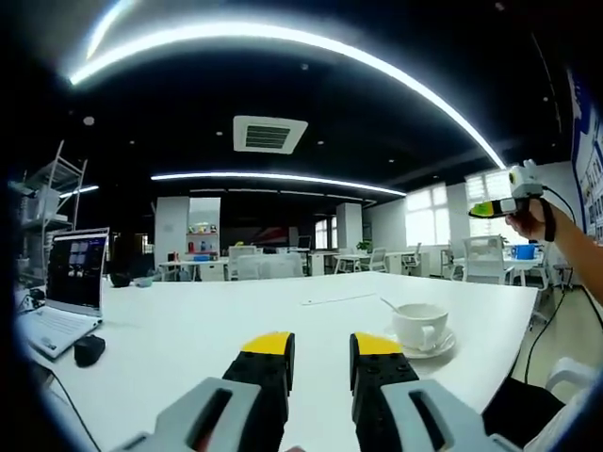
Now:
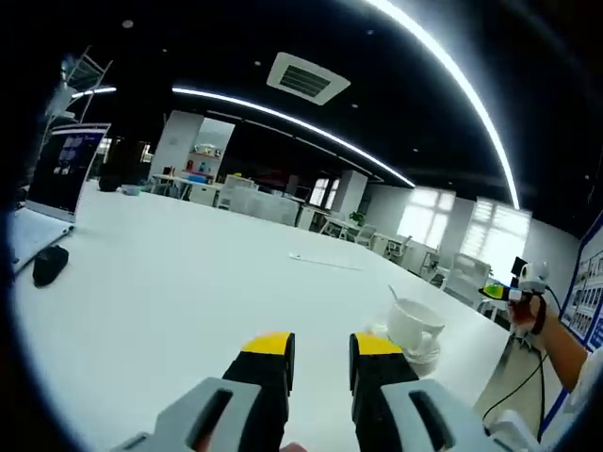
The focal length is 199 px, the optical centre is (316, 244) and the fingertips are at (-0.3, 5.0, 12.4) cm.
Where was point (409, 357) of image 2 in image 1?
[419, 353]
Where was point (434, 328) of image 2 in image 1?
[436, 319]
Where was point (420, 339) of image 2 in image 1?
[423, 335]
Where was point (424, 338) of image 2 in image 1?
[426, 333]
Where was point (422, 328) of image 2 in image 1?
[422, 324]
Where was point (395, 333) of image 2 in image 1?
[403, 338]
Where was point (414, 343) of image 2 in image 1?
[419, 340]
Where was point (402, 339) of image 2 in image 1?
[410, 340]
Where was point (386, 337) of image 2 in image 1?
[395, 343]
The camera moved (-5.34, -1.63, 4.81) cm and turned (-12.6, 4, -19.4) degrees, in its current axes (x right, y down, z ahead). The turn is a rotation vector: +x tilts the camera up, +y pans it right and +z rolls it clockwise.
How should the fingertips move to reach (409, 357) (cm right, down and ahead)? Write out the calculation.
Same point in image 1: (419, 353)
Lens distortion: too large to triangulate
Depth ≈ 24.2 cm
Right of the camera ≈ 14.1 cm
Down from the camera ≈ 17.1 cm
Offset = (right, down, depth) - fingertips = (14.1, 17.1, 24.2) - (-0.3, 5.0, 12.4) = (14.4, 12.1, 11.8) cm
Between the fingers? no
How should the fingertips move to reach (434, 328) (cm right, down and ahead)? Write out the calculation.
Same point in image 1: (436, 319)
Lens distortion: too large to triangulate
Depth ≈ 23.6 cm
Right of the camera ≈ 17.4 cm
Down from the camera ≈ 12.3 cm
Offset = (right, down, depth) - fingertips = (17.4, 12.3, 23.6) - (-0.3, 5.0, 12.4) = (17.7, 7.3, 11.2) cm
Between the fingers? no
